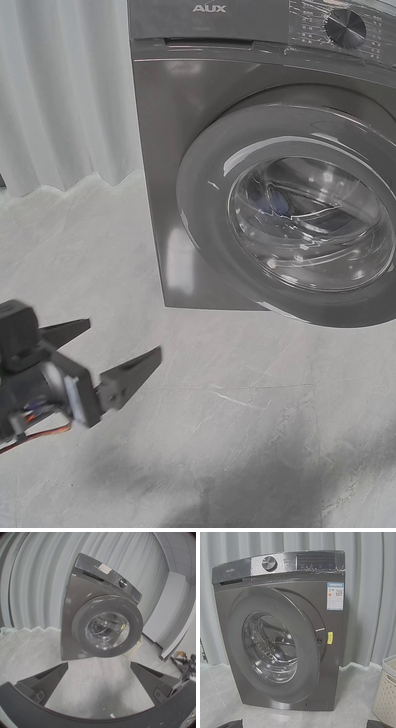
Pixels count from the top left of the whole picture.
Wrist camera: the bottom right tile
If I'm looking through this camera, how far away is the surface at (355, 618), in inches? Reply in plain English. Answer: The z-distance from the camera to the surface at (355, 618) is 43.3 inches.
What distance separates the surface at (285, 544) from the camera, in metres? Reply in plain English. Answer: The distance from the camera to the surface at (285, 544) is 1.010 metres.
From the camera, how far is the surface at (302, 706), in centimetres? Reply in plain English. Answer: Seen from the camera, the surface at (302, 706) lies at a depth of 69.7 centimetres.
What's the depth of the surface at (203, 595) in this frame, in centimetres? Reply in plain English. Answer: In camera coordinates, the surface at (203, 595) has a depth of 115.6 centimetres.
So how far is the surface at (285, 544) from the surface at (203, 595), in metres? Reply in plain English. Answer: In the real scene, the surface at (285, 544) and the surface at (203, 595) are separated by 0.882 metres, point to point.
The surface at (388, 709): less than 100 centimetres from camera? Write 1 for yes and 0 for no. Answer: 1
